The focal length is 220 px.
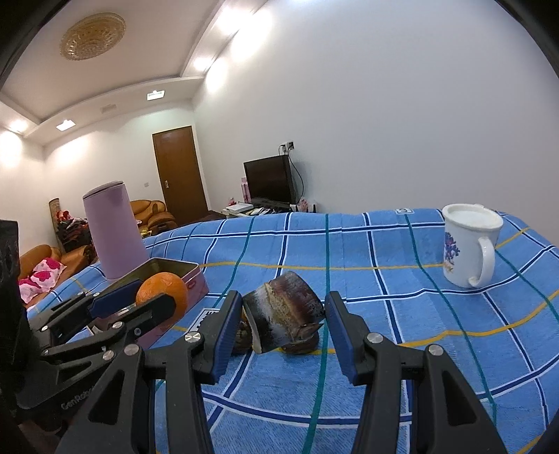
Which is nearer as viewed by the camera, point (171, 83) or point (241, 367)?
point (241, 367)

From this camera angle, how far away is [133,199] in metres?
3.457

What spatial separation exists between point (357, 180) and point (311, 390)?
56.94 inches

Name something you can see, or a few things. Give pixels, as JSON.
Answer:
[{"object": "white flowered mug", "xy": [468, 244]}]

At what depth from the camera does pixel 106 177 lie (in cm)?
302.7

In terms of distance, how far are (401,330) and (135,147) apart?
4.766 meters

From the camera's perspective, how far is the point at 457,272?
21.8cm

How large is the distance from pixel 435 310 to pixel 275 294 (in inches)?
7.69

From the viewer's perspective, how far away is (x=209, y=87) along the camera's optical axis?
2.752 metres

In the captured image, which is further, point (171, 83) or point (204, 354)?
point (171, 83)

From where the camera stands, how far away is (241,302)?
0.115 m

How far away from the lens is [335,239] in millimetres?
366

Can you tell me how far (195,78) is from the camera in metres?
2.789

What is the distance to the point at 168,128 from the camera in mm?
3562

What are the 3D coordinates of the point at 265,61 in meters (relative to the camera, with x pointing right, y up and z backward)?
(-0.170, 1.813, -1.614)

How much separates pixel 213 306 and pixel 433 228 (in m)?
0.383

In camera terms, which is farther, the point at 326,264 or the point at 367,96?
the point at 367,96

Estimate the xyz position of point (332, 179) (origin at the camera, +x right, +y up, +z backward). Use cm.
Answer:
(38.8, 46.8, -156.9)
